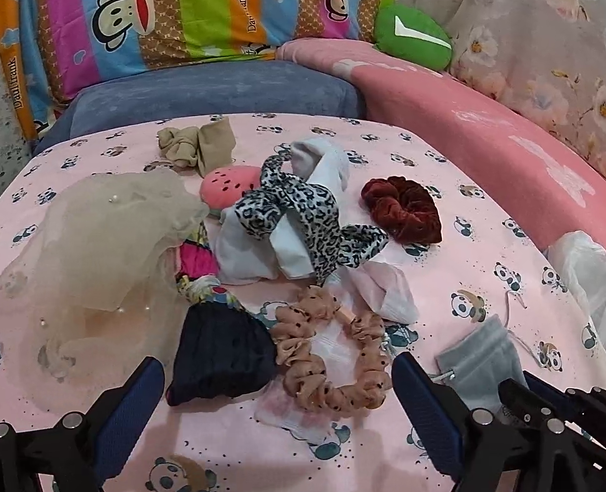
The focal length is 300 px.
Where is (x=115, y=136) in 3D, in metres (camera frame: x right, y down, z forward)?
(-0.279, -0.175, 0.367)

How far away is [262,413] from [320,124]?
40.0 centimetres

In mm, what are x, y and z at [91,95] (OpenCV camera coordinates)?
(-529, -410, 552)

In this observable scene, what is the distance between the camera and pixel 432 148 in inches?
17.40

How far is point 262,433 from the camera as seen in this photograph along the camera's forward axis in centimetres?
13.1

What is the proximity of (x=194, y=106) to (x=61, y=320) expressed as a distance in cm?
52.1

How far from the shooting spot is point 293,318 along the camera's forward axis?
0.514ft

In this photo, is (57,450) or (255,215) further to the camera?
(255,215)

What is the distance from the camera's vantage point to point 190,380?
12.3 cm

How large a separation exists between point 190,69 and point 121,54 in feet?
0.720

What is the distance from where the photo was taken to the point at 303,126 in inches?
16.27

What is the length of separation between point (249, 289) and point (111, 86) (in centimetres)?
76.1

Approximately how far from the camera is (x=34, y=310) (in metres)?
0.114

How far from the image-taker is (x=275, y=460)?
121mm

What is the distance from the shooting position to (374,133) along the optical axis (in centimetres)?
43.4

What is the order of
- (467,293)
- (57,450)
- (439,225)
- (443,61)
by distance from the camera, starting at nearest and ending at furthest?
(57,450) → (467,293) → (439,225) → (443,61)

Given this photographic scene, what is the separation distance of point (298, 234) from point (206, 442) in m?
0.124

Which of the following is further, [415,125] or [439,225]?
[415,125]

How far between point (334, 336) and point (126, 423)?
0.426ft

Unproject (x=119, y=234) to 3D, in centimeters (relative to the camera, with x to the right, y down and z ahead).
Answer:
(-10.1, -0.8, 14.2)

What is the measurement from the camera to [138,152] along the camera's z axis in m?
0.326

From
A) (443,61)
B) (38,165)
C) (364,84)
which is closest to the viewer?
(38,165)
